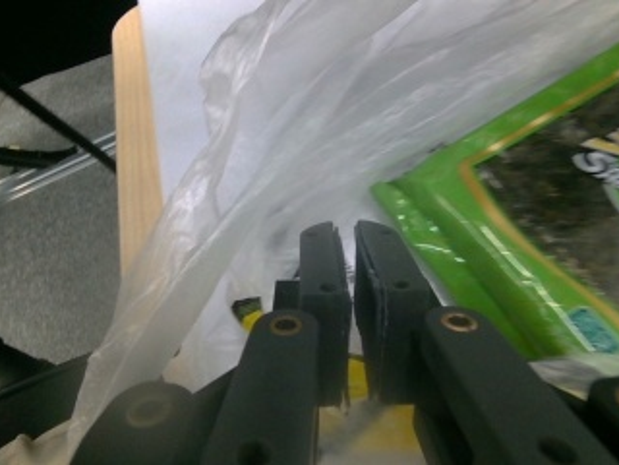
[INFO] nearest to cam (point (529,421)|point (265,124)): Point (529,421).
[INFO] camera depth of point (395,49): 0.151 metres.
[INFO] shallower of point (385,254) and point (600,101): Point (385,254).
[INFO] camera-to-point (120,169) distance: 0.238 metres.
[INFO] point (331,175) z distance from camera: 0.140 metres.
